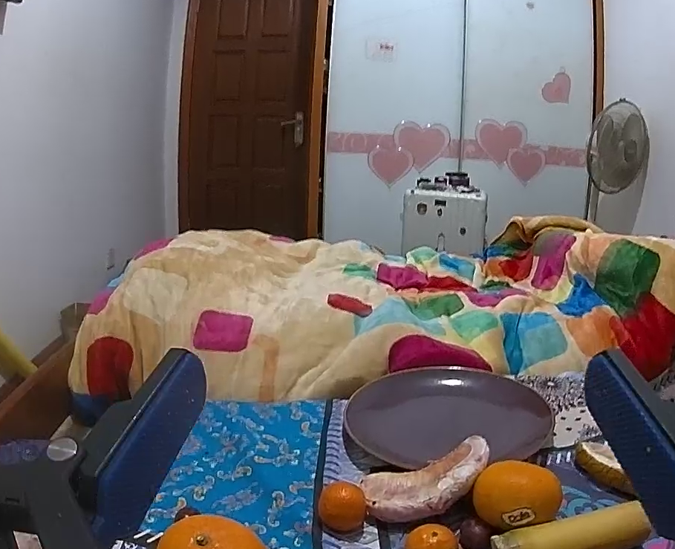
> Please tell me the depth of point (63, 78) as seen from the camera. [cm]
About 145.9 cm.
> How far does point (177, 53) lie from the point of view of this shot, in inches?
About 101.5 in.
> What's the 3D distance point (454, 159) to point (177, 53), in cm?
About 189.2 cm.
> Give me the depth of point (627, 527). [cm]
About 21.7 cm.
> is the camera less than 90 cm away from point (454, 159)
No.
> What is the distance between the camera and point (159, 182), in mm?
About 2706 mm.
